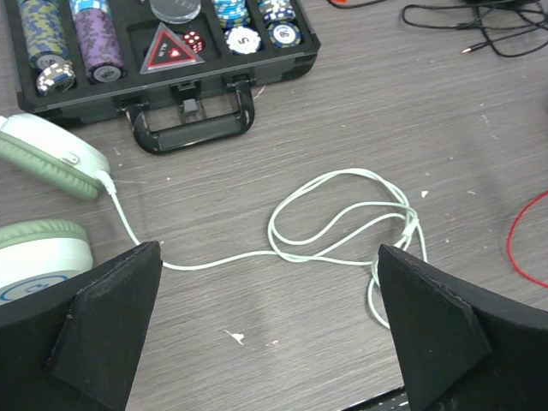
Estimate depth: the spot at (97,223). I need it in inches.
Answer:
15.5
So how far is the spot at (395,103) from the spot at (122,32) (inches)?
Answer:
13.6
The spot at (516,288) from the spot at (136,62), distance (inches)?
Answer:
20.1
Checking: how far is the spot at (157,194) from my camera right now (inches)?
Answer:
16.2
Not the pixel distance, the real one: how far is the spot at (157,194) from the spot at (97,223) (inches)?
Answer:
2.8
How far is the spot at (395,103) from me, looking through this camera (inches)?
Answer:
19.5
